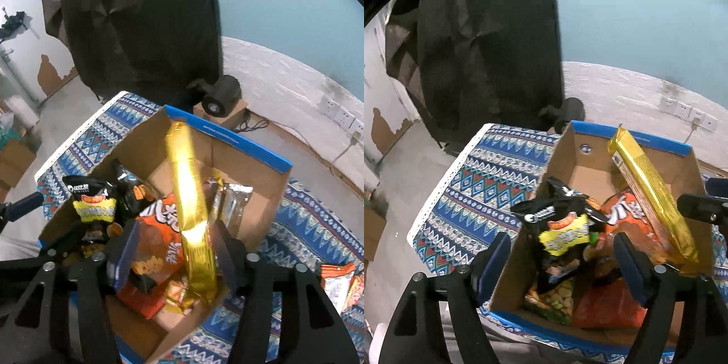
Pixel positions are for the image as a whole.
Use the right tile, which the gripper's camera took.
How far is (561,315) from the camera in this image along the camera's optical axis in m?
0.162

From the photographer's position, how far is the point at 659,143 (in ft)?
0.784

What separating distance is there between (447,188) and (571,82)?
2.509 feet

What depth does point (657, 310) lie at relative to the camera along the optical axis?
0.041 meters

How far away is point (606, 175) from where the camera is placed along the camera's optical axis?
0.339m

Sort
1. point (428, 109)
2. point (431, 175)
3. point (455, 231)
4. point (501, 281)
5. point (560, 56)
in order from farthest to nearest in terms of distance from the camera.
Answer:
point (431, 175) > point (560, 56) > point (428, 109) > point (455, 231) > point (501, 281)

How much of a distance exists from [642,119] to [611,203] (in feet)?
2.534

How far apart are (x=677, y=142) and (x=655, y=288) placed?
265 mm

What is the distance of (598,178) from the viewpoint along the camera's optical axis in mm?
338

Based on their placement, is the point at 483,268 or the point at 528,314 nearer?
the point at 483,268

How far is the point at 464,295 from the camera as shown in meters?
0.055

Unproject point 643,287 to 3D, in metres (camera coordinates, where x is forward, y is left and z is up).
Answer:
(0.058, -0.043, -0.048)

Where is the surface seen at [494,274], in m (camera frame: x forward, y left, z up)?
(0.081, 0.029, -0.050)

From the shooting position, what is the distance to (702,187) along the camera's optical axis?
0.555 ft

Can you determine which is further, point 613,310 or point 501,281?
point 613,310

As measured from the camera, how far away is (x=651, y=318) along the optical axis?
0.125 feet

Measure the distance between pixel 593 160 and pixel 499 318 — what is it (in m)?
0.309
